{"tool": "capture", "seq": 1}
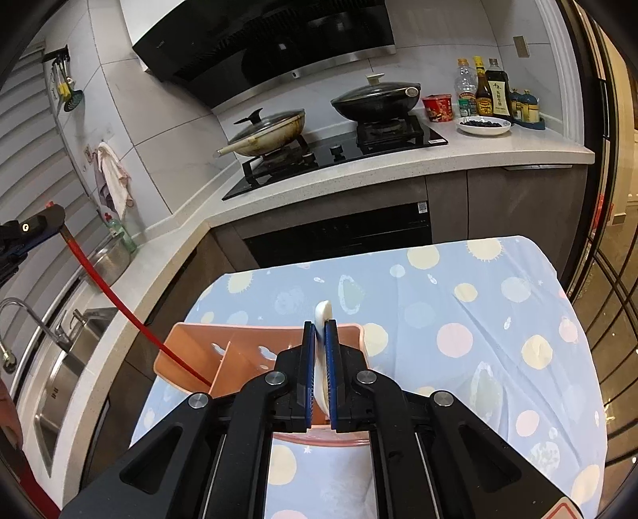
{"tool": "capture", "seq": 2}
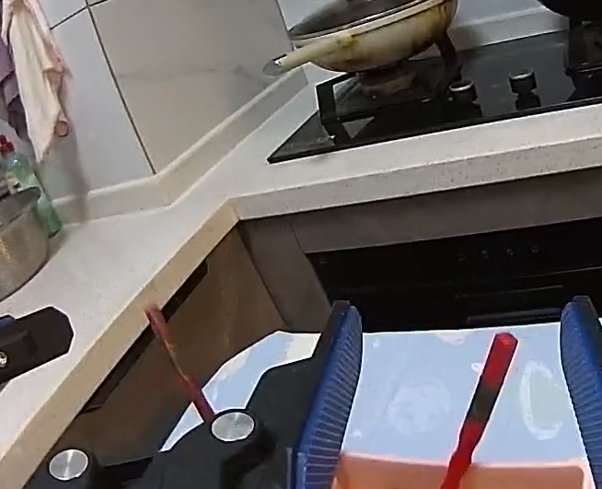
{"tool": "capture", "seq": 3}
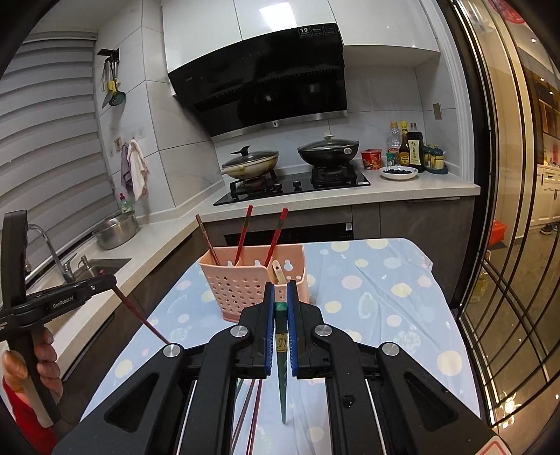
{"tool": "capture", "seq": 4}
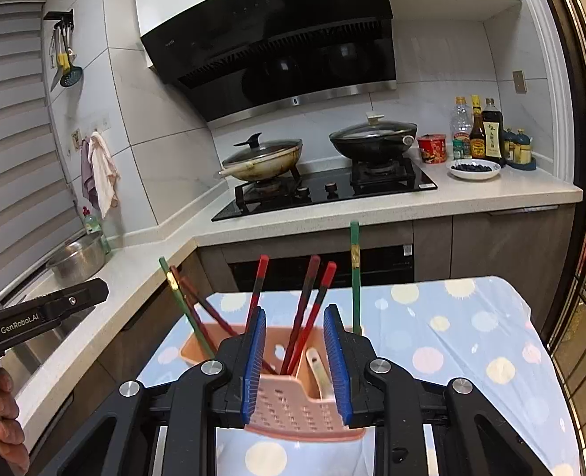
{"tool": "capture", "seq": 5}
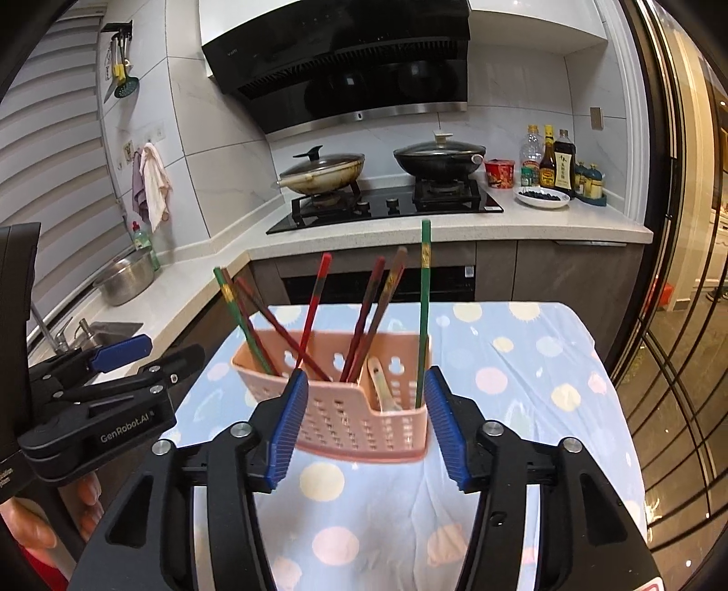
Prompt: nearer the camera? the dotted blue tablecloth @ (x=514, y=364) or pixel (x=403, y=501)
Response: Pixel (x=403, y=501).

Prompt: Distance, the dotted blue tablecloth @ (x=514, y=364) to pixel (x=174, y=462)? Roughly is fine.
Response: 0.42 m.

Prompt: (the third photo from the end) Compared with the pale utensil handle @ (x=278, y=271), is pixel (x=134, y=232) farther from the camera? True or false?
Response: True.

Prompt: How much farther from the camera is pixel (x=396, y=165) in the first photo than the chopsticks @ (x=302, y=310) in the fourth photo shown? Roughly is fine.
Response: 0.30 m.

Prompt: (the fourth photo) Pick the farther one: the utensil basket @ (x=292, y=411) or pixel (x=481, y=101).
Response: Pixel (x=481, y=101).

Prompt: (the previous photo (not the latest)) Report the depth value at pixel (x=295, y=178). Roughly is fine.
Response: 1.13 m.

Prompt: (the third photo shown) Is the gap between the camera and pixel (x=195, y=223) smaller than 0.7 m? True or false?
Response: False.

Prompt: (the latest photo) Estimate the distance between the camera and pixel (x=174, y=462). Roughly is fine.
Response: 0.06 m.

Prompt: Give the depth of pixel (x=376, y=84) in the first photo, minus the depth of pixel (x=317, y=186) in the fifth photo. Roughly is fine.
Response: -0.26 m.

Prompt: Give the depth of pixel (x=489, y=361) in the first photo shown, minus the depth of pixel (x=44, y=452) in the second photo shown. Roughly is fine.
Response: -0.34 m.

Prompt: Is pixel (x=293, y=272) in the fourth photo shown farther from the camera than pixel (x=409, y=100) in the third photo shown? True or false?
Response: False.

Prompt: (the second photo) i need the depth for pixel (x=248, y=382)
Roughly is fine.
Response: 0.57 m.

